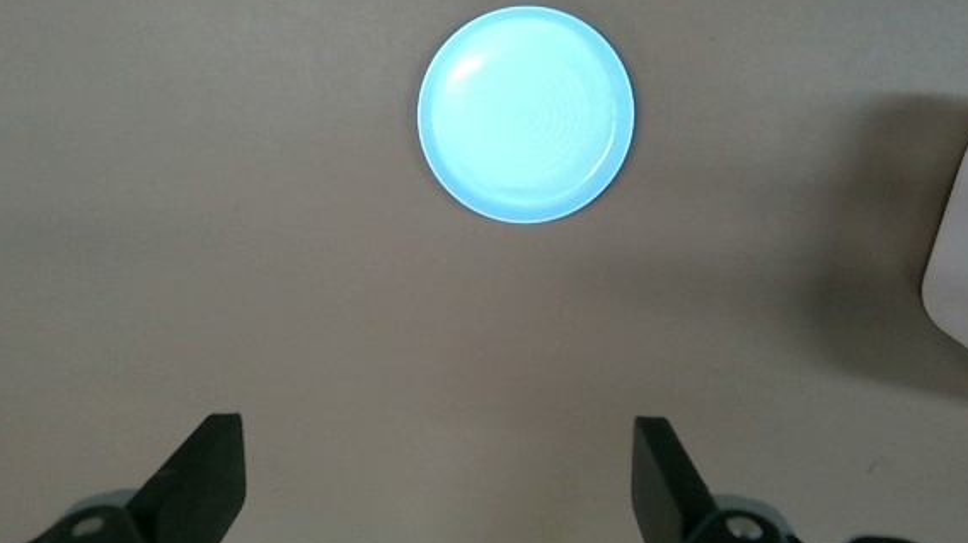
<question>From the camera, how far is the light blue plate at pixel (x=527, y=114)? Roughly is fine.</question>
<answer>23 inches</answer>
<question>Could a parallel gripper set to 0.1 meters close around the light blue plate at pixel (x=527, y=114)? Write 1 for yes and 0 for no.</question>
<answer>0</answer>
